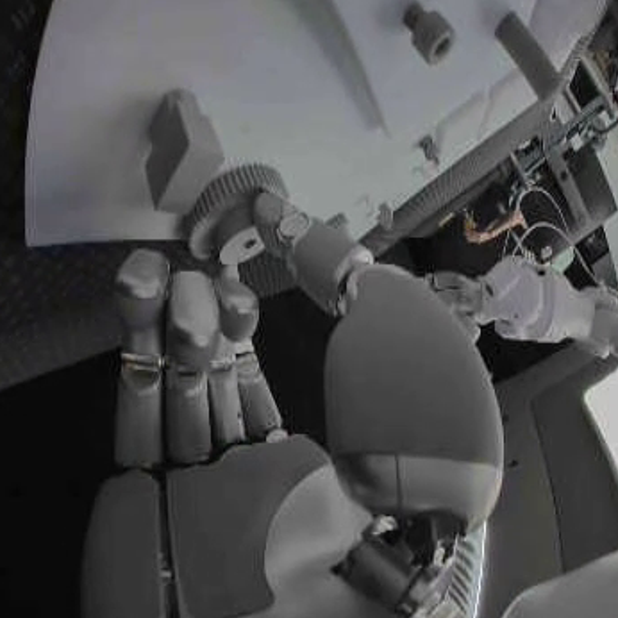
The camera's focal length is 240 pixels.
Between point column 461, row 120 and the toothed gear at pixel column 227, row 208, the greater distance from the camera belongs to point column 461, row 120.
When point column 108, row 152 and point column 352, row 118 are compared by camera distance, the farther is point column 352, row 118.
The range from the camera to point column 245, row 154 is ten centimetres.
From the viewpoint of this photo, point column 102, row 209 is seven centimetres away.
A string stretched from the toothed gear at pixel column 227, row 208 to point column 352, row 118 would measure eight centimetres.
Along the camera's viewing axis, point column 477, row 292 is thirty centimetres out.
